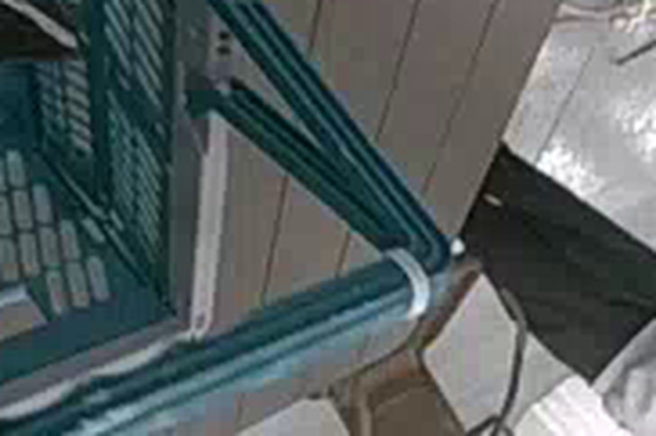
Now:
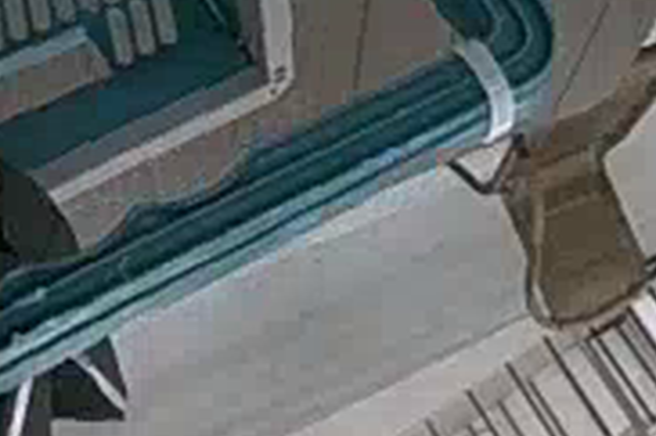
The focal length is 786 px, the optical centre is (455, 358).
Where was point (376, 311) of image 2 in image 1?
out of view
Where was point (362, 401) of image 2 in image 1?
out of view
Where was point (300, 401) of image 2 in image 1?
out of view
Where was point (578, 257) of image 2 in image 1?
out of view
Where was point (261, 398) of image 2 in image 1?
out of view
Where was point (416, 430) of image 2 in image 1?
out of view
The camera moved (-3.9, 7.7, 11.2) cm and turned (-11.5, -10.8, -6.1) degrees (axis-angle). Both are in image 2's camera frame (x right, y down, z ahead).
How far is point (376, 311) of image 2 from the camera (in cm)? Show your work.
Same point in image 1: out of view, so can't triangulate
Depth by eye ≈ 316.8 cm
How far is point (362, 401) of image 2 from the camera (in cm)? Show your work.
Same point in image 1: out of view, so can't triangulate
Depth by eye ≈ 384.4 cm
